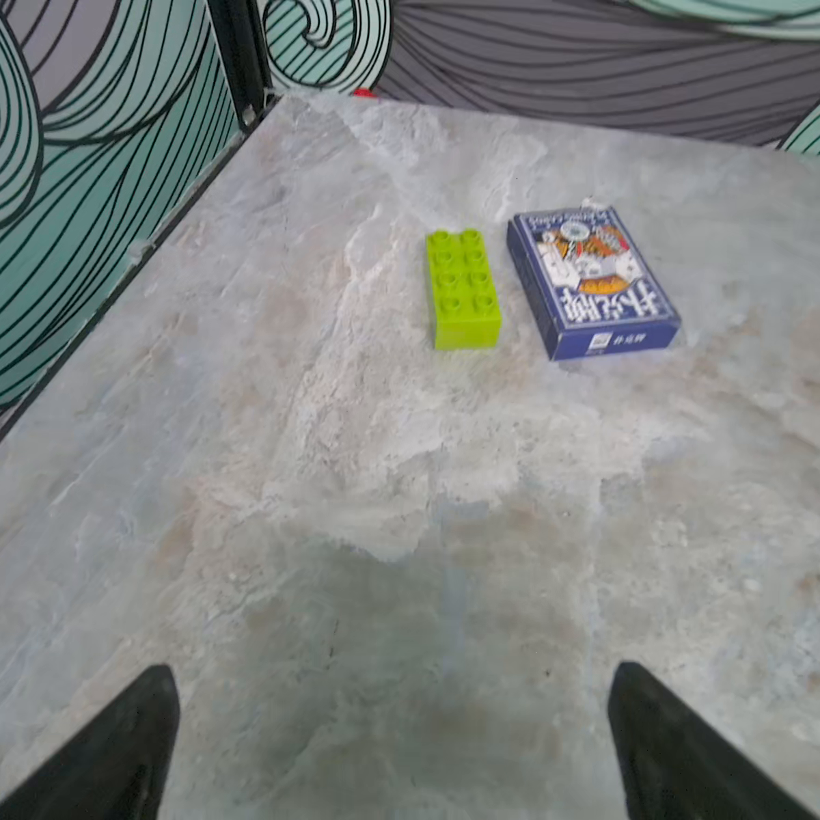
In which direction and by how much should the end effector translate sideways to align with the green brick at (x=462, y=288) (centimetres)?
From here, 4 cm right.
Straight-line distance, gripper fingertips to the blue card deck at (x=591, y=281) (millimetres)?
About 213 mm.
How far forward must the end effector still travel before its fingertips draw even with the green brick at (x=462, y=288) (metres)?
The green brick at (x=462, y=288) is 0.18 m ahead.
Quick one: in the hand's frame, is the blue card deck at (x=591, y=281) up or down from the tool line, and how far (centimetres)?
Shift 4 cm up.
